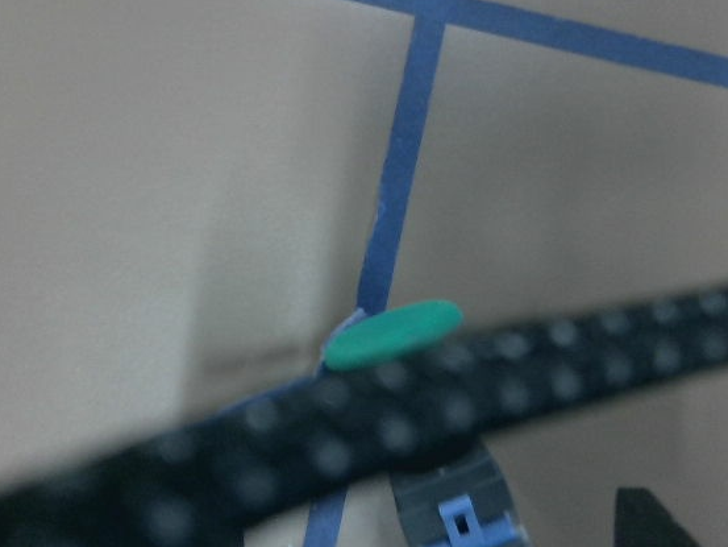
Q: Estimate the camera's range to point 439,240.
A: 19.7cm
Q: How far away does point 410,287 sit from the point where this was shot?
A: 19.7cm
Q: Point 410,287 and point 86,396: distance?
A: 10.9cm
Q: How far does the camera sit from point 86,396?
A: 19.6cm
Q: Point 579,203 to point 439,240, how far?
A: 4.8cm
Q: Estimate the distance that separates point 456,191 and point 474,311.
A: 3.9cm
